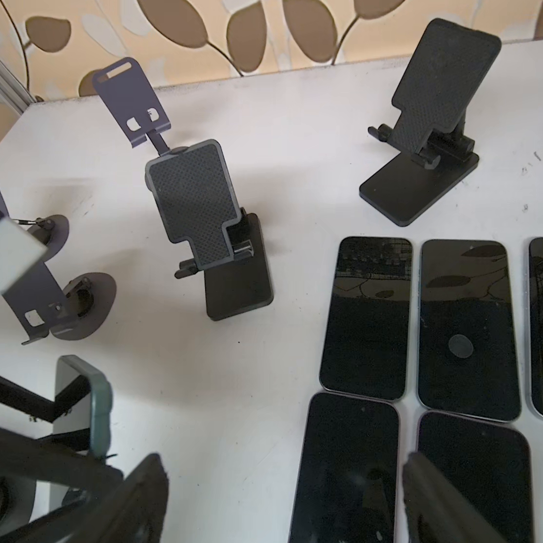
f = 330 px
quick check: the phone stand @ 456,51 left or right of the tool tip
(A) left
(B) right
B
how far forward along the gripper's pointing direction is the round-based stand @ 89,291 relative to the finger tips
(A) 28.4 centimetres
(B) 76.5 centimetres
(C) 46.6 centimetres
A
what's the side-to-side gap from the fingers to the round-based stand @ 89,291
(A) right by 22.8 centimetres
(B) left by 22.8 centimetres
B
